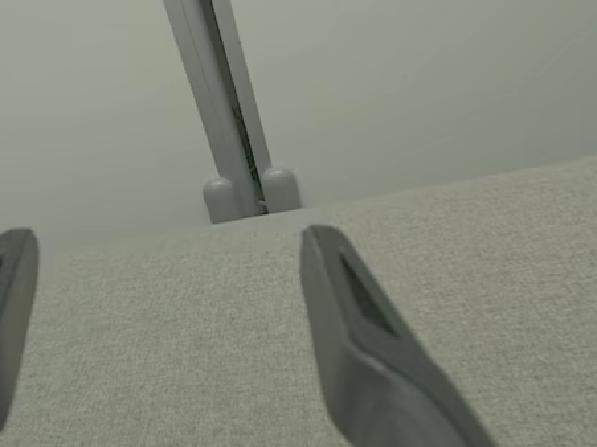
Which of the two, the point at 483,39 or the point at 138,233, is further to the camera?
the point at 138,233

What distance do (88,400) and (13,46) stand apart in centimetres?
51.6

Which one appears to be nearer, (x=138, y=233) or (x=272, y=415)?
(x=272, y=415)

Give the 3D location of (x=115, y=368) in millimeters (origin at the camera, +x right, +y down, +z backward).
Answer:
(-92, 74, -323)

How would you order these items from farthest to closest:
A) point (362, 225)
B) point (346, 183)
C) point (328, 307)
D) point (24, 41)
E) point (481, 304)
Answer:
point (346, 183), point (24, 41), point (362, 225), point (481, 304), point (328, 307)

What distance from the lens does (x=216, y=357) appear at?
12.60 inches

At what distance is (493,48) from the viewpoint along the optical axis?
0.70 metres

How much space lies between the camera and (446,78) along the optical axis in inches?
28.05

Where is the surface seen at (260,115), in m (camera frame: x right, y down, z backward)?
(-0.044, -0.121, -0.729)

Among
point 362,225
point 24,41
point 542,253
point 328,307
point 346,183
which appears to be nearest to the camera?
point 328,307

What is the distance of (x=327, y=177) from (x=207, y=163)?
13.9 cm

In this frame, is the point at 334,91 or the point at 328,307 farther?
the point at 334,91

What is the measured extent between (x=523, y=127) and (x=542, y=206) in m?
0.37

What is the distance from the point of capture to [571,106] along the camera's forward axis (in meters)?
0.73

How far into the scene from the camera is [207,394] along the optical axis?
11.75 inches

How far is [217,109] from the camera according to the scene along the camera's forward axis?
0.73 meters

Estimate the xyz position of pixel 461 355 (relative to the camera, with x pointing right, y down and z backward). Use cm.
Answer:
(6.7, 5.5, -29.9)

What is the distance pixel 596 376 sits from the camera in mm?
281

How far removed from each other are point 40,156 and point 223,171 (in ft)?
0.73

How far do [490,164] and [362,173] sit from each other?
5.26 inches

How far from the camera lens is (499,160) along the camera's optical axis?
29.86 inches

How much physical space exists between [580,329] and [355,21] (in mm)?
457

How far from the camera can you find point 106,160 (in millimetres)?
750
